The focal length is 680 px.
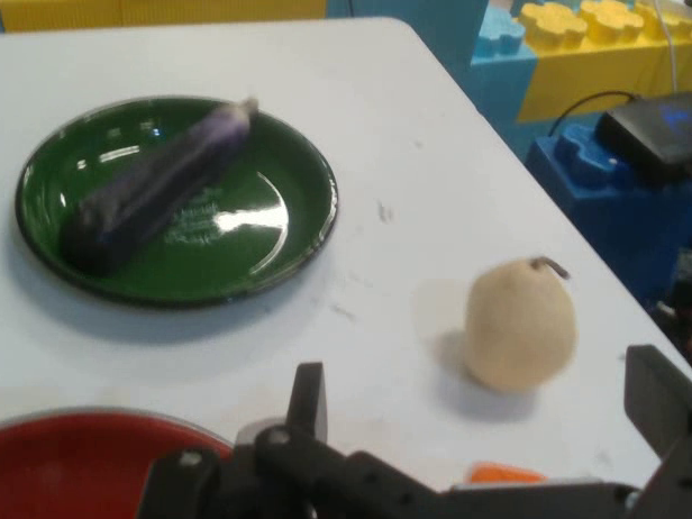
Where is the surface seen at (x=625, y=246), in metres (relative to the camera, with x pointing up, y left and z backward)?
(0.021, -0.460, -1.129)

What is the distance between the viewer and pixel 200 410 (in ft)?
1.33

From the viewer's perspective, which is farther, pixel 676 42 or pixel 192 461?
pixel 676 42

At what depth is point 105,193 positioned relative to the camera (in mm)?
466

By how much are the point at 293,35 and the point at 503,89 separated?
2.319 feet

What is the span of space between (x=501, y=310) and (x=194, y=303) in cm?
18.9

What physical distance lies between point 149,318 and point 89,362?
1.86 inches

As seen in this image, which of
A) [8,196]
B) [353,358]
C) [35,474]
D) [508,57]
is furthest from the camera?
[508,57]

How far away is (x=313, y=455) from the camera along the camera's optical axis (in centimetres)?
12.1

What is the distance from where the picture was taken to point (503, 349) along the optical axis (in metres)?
0.41

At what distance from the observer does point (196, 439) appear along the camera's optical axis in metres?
0.35

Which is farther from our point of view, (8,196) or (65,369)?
(8,196)

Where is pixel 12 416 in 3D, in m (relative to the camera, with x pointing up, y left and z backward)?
(-0.088, 0.188, -0.387)

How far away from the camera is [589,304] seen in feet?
1.69

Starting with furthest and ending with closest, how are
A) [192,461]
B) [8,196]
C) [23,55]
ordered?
[23,55] → [8,196] → [192,461]

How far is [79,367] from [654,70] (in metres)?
1.44

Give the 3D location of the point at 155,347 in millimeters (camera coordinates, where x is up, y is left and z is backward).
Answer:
(-56, 120, -432)

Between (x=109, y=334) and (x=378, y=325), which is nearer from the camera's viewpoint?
(x=109, y=334)

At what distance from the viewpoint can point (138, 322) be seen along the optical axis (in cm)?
44.4

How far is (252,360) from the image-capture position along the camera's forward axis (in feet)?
1.43

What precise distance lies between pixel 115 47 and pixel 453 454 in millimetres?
503

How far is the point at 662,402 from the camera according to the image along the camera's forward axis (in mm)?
150

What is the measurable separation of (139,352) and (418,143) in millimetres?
327
